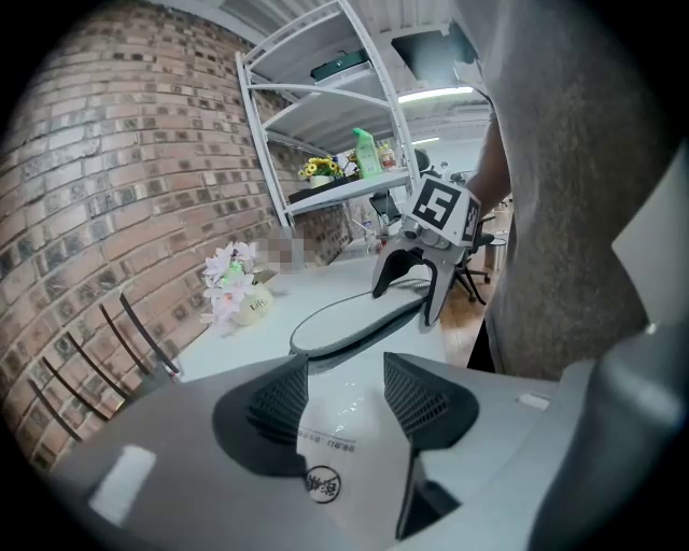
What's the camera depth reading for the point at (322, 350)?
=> The camera is 22.3 cm from the point at (322, 350).
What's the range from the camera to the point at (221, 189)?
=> 47.3 cm, roughly.
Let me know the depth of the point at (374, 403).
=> Roughly 15.5 cm.
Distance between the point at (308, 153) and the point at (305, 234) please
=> 63.5 cm
